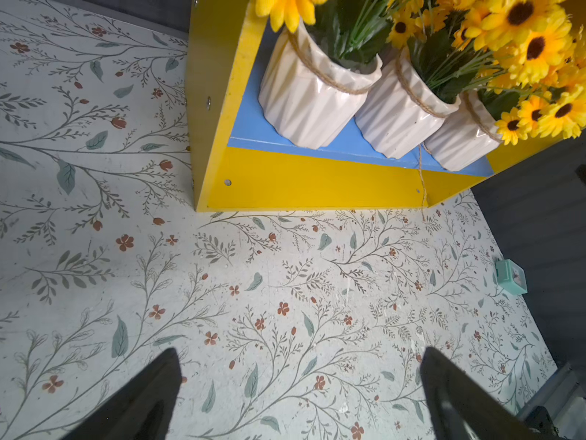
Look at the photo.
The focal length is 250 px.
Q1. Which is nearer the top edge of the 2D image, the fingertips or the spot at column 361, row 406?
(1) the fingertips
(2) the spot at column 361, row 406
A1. (1)

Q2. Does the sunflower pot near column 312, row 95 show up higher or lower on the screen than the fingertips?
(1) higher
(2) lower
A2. (1)

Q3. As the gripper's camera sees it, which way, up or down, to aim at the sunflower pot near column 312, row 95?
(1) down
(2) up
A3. (2)

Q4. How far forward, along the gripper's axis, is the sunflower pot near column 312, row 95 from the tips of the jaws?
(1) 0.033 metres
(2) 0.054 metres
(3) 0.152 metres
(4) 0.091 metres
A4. (3)

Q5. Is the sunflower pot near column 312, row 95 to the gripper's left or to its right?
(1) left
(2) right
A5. (2)

